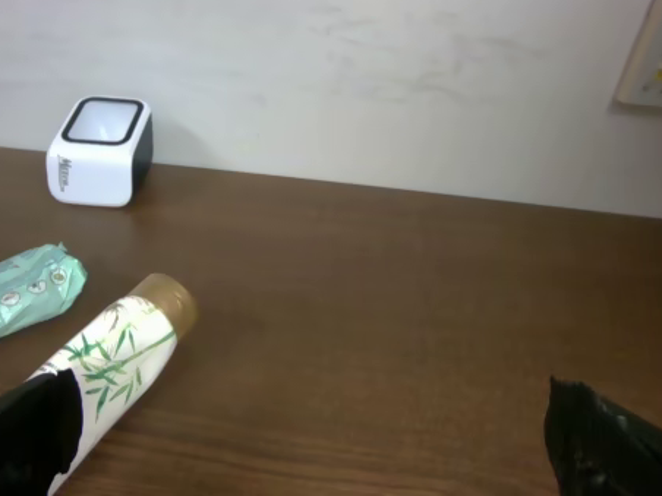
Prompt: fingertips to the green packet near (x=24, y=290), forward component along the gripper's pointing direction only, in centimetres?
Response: Close to 21.3 centimetres.

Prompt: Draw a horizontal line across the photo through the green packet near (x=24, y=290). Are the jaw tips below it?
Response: Yes.

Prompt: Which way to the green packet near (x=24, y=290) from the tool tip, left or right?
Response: Left, as far as I can tell.

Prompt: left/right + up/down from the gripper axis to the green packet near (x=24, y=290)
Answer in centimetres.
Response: The gripper should go 19.8 centimetres to the left and 10.5 centimetres down.

